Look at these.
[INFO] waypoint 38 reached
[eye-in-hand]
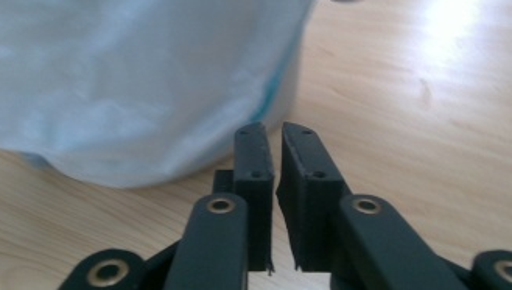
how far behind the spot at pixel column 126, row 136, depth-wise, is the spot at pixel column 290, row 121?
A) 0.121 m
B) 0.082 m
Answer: A
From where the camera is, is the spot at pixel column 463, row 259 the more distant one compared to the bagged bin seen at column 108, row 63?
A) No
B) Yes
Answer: B
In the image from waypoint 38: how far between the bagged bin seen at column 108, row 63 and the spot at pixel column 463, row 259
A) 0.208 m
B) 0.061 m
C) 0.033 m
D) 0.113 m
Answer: A
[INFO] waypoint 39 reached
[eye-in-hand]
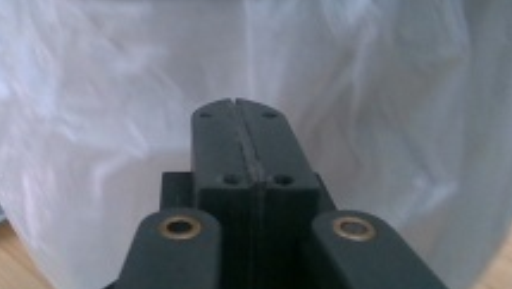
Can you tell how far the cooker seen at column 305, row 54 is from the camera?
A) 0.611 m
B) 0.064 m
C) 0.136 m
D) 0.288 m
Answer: C
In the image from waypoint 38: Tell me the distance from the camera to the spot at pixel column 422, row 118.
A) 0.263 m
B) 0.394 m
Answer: A
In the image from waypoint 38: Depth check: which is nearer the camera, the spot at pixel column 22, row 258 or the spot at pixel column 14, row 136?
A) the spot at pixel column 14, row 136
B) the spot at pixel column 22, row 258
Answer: A
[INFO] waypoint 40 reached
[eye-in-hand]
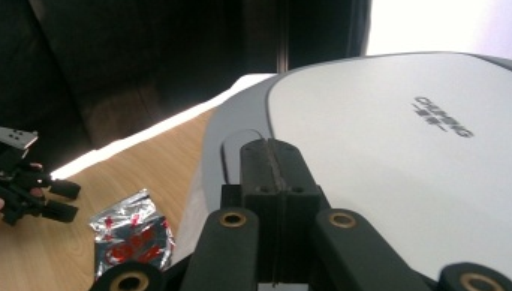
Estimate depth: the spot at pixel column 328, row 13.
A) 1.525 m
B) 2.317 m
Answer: A
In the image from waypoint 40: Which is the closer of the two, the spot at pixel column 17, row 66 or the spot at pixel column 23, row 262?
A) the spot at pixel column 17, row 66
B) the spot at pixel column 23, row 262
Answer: B
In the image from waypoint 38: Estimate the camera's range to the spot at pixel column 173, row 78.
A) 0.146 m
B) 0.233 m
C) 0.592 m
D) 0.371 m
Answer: A
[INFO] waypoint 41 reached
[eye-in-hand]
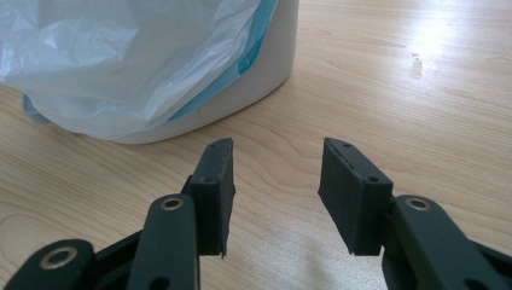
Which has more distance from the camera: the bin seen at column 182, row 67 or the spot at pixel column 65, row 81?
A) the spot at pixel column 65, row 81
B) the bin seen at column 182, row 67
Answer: B
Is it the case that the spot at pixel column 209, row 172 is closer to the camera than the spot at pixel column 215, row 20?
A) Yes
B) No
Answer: A
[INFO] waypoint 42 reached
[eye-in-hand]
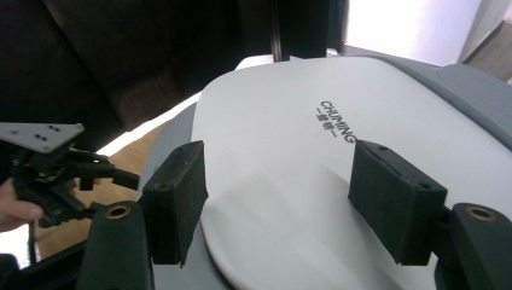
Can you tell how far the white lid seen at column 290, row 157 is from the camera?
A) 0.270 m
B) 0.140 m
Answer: B
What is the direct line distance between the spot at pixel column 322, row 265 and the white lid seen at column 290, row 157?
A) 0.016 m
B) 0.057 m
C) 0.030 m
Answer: B
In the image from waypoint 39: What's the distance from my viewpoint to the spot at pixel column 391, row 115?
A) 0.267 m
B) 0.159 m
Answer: B
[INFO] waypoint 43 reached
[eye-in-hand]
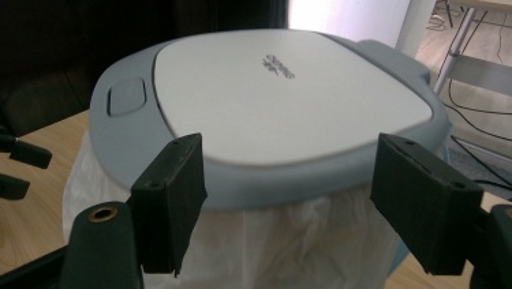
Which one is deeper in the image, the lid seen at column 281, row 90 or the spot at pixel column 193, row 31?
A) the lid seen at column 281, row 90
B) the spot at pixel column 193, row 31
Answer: B
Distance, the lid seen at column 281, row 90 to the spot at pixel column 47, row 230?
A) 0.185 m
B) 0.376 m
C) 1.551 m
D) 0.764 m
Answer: B
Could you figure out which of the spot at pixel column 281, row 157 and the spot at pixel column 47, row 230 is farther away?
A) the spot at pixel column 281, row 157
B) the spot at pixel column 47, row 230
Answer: B
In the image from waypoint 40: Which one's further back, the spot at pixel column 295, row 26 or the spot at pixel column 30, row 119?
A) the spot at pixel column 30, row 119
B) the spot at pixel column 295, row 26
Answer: B
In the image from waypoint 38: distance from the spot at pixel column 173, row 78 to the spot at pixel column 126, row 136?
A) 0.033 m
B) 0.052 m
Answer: A
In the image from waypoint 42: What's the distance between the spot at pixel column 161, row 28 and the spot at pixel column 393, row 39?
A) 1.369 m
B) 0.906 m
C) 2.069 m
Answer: A
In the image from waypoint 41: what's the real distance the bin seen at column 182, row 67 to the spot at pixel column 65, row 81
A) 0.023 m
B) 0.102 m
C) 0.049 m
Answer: C
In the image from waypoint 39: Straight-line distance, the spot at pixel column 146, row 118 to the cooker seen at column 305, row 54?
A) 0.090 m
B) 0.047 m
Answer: B
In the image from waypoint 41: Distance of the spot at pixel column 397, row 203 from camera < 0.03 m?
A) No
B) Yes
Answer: A
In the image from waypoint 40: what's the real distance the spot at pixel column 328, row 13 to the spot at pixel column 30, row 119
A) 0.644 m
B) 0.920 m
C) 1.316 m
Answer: C
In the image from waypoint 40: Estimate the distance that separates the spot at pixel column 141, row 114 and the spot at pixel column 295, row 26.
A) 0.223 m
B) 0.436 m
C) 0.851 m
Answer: C
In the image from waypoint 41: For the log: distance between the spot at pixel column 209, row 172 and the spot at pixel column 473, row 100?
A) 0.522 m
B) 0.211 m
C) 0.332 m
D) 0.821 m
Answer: B
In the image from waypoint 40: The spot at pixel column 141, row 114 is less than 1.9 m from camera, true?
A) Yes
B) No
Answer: A
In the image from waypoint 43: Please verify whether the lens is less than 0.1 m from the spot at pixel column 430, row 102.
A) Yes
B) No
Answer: B
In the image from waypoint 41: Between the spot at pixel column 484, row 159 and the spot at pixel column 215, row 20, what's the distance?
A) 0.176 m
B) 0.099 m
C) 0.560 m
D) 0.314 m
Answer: A
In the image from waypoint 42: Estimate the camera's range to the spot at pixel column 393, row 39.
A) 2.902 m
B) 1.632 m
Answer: B
